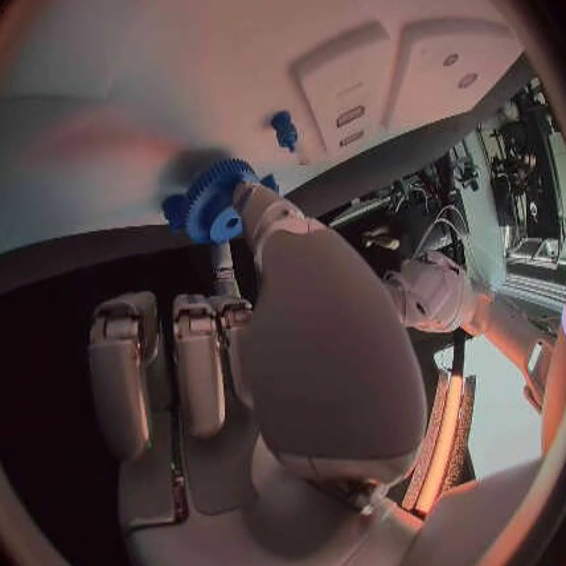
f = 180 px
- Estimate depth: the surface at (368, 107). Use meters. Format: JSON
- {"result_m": 0.100}
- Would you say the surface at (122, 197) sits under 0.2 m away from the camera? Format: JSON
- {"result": true}
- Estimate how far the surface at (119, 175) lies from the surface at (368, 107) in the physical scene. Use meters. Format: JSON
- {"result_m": 0.170}
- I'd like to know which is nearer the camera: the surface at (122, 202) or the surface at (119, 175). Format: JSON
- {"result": "surface at (119, 175)"}
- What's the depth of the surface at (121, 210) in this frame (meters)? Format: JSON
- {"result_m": 0.095}
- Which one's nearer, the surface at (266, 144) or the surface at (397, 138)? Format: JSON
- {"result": "surface at (266, 144)"}
